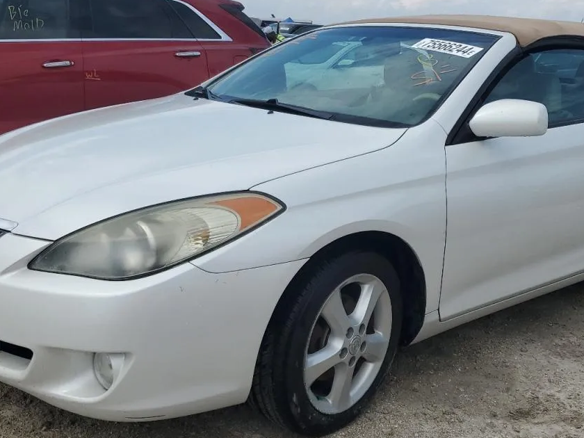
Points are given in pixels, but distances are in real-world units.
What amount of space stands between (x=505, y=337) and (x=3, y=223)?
233cm

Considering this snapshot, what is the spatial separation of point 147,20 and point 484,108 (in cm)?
379

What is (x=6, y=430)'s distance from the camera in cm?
261

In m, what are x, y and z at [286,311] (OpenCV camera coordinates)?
(-0.02, 0.29, 2.39)

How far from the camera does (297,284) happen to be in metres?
2.41

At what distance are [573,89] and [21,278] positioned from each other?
103 inches

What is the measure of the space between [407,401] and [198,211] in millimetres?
1230

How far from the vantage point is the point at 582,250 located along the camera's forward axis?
11.6 ft

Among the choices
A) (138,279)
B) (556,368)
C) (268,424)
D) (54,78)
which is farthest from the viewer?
(54,78)

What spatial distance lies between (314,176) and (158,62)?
385 centimetres

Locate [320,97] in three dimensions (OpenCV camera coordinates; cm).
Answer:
(12, -51, 324)

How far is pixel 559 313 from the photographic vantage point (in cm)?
399

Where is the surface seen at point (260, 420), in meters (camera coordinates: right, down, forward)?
(-0.11, 0.73, 2.77)

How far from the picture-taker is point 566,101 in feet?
11.5

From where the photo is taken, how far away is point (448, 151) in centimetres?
286

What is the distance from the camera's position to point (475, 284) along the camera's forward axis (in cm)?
303

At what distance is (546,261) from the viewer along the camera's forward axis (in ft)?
11.0

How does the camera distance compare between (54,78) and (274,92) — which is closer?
(274,92)

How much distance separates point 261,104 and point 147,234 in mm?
1235

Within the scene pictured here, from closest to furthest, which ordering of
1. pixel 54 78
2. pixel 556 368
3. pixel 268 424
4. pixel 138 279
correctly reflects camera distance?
pixel 138 279 → pixel 268 424 → pixel 556 368 → pixel 54 78

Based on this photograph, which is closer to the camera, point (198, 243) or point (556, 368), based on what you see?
point (198, 243)

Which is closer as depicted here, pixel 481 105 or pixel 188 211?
pixel 188 211

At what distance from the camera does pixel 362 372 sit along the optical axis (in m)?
2.77
